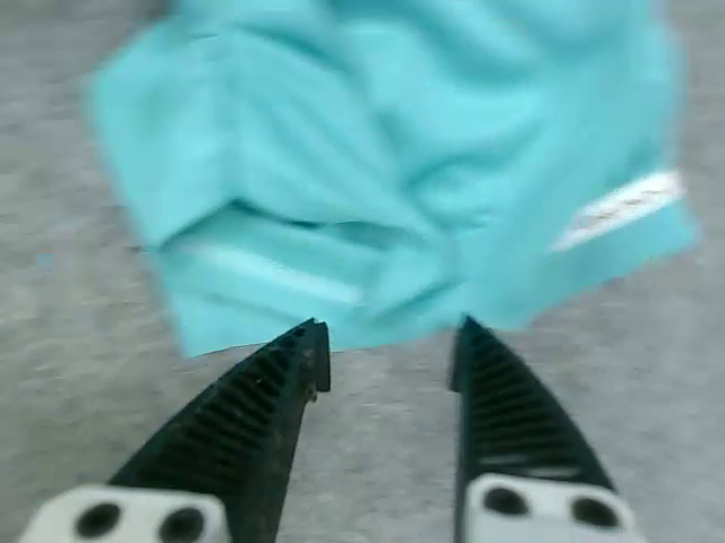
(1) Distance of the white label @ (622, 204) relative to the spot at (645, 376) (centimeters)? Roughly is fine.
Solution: ~10 centimeters
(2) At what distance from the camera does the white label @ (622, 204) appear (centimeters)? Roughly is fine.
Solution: ~21 centimeters
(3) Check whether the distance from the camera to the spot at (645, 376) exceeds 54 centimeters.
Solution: No
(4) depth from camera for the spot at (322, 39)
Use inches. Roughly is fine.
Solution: ~7 inches
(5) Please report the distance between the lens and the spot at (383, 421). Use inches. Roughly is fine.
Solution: ~9 inches
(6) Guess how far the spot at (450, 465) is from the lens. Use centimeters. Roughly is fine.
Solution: ~26 centimeters
